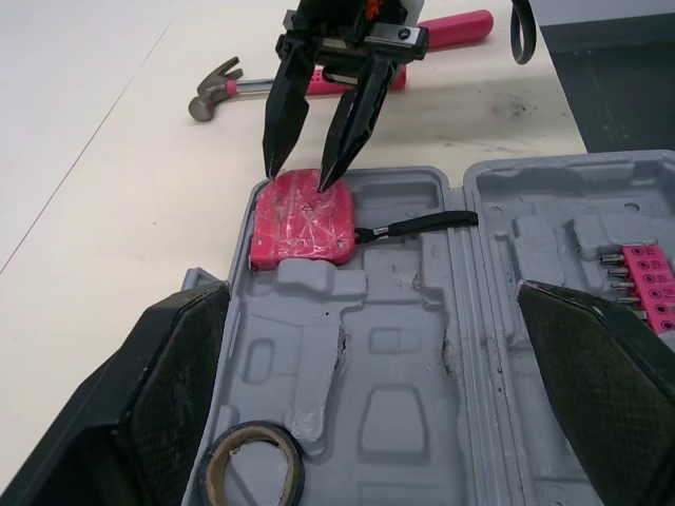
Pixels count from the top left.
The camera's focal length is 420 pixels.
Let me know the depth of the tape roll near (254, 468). Roughly 175 millimetres from the viewpoint.
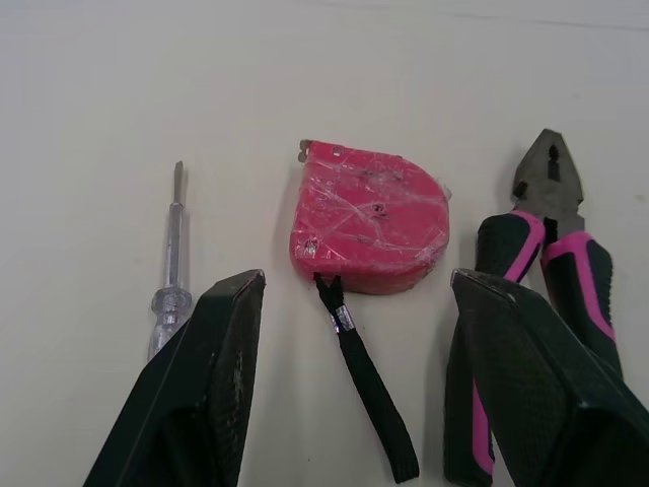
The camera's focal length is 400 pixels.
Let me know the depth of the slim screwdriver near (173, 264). Roughly 156 millimetres from the viewpoint.
